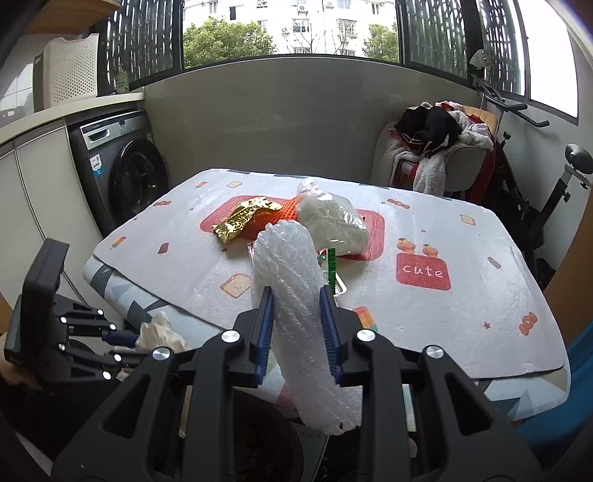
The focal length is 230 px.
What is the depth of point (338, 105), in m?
1.11
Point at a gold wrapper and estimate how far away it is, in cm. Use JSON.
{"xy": [229, 228], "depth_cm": 40.7}
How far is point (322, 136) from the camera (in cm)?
122.2
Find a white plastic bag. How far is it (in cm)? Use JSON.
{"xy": [332, 221], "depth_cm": 32.7}
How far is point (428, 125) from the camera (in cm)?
82.7
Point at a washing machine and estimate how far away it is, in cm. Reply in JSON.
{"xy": [120, 166], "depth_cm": 71.1}
